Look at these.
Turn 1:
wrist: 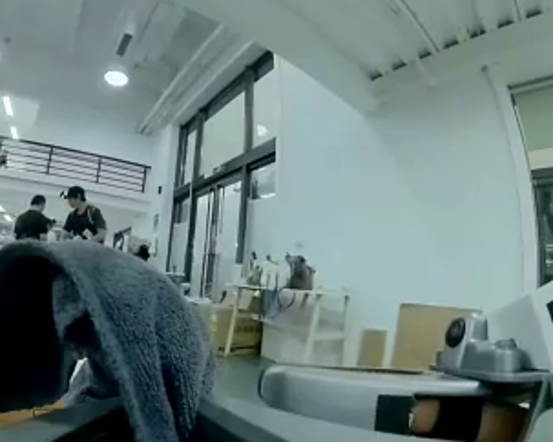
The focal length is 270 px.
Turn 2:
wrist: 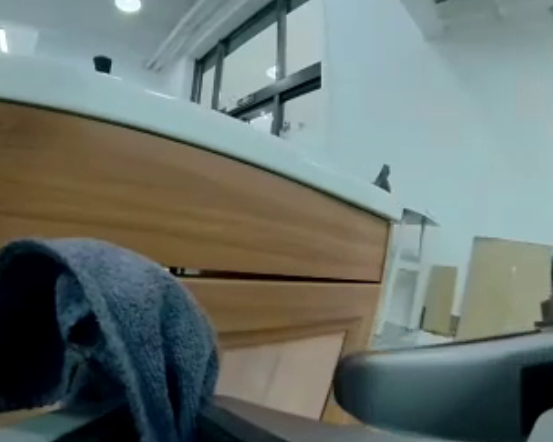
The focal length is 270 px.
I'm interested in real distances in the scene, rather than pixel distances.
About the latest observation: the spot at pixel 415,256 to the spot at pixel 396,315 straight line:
0.45 metres
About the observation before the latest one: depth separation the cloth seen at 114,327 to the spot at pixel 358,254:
2.60 metres
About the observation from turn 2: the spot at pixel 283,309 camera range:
0.21 metres
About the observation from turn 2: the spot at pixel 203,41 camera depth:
5.06 metres
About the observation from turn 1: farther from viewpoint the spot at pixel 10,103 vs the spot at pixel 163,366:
The spot at pixel 10,103
